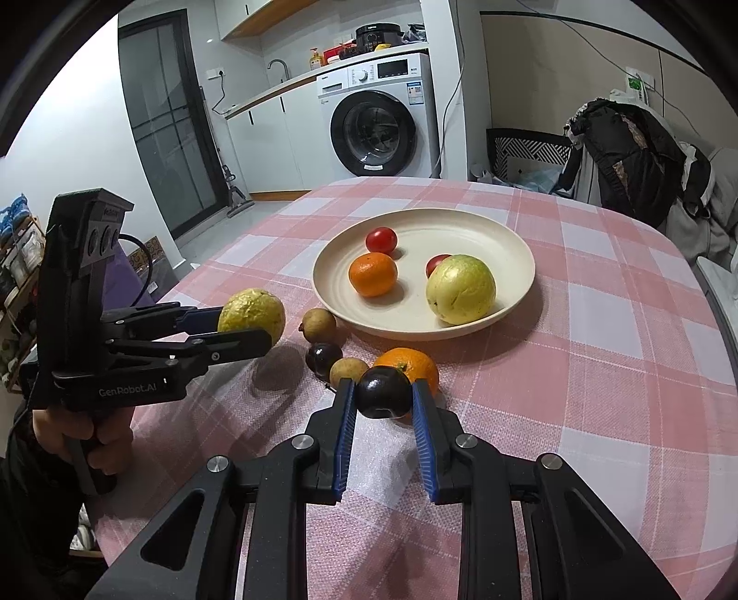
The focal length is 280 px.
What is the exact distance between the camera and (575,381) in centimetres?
15.3

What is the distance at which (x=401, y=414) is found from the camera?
4.57 inches

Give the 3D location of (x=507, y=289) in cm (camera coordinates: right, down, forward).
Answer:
(10.2, -2.5, 21.4)

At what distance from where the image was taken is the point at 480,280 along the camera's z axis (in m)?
0.172

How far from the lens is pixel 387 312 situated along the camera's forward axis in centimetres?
22.3

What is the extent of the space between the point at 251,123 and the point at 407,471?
2.252 metres

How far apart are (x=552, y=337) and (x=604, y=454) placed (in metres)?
0.096

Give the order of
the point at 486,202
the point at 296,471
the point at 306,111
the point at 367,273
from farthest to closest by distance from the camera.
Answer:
1. the point at 306,111
2. the point at 486,202
3. the point at 367,273
4. the point at 296,471

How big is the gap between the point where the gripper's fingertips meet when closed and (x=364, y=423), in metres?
0.042

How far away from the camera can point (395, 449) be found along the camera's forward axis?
0.481 feet

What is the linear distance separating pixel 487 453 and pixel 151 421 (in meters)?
0.258

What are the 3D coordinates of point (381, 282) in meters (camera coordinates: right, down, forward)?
(-0.001, -0.030, 0.221)

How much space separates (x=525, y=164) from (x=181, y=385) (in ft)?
5.688

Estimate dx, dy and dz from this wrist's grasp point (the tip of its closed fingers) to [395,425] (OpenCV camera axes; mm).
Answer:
(7, 25, 28)

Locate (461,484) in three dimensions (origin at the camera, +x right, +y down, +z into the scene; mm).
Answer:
(21, 43, 64)

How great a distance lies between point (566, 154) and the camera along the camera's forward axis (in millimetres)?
1097

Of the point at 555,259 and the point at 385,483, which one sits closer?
the point at 385,483

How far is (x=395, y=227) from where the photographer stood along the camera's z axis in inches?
12.15

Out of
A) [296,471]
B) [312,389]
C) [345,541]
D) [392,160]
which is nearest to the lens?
[296,471]

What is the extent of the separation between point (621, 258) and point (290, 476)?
1.211ft

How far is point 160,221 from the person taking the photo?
110.2 centimetres

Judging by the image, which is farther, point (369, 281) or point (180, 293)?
point (180, 293)

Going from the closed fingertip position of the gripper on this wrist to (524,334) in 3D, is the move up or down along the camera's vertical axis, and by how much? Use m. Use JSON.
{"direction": "up", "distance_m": 0.026}

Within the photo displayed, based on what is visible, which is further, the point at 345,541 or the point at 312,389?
the point at 312,389

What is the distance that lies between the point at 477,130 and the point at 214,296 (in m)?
1.332

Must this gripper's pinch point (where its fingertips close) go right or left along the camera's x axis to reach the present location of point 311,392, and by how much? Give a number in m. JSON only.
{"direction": "left", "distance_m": 0.049}

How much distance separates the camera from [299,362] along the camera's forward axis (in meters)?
0.203
